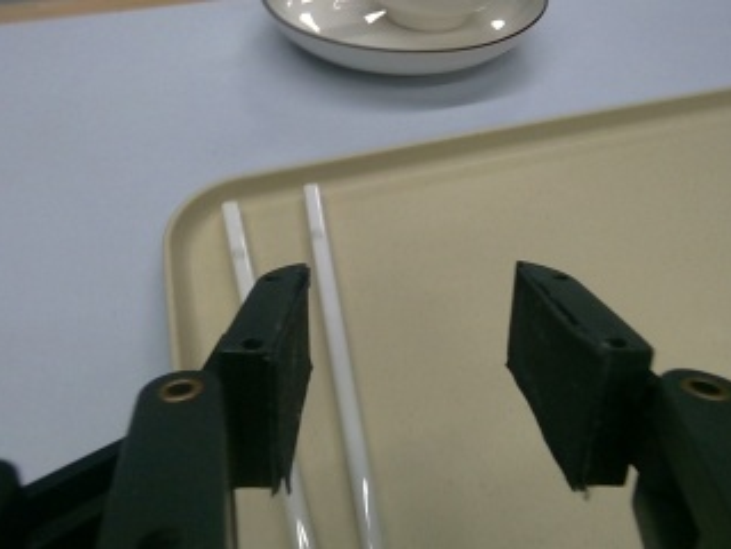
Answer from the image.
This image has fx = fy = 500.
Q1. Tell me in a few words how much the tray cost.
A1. Can't tell from the photo.

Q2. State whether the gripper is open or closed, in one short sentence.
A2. The gripper is open.

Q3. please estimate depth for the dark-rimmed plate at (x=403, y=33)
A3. 12.6 inches

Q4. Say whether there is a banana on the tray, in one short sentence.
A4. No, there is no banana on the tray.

